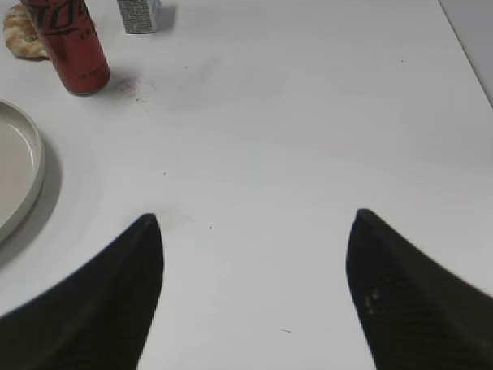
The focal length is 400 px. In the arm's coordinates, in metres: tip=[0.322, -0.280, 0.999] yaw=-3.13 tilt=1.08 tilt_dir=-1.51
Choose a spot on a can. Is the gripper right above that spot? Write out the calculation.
Can: pixel (54, 5)
Where the gripper would land: (277, 368)
Error right in the picture ≈ -0.182 m
Error up in the picture ≈ 0.276 m
Picture right, in the arm's axes = (cos(yaw), sin(yaw)) = (cos(-3.13), sin(-3.13)) = (-1.000, -0.012)
Picture up, in the arm's axes = (-sin(yaw), cos(yaw)) = (0.012, -1.000)
Move = error right · picture right + error up · picture up = -0.182 · (-1.000, -0.012) + 0.276 · (0.012, -1.000) = (0.185, -0.274) m
Goal = tip + move = (0.322, -0.280) + (0.185, -0.274) = (0.507, -0.554) m
Length of the move = √(0.185² + (-0.274)²) = 0.331 m
Lined up (within 0.02 m)? 0.331 ≥ 0.02, so no
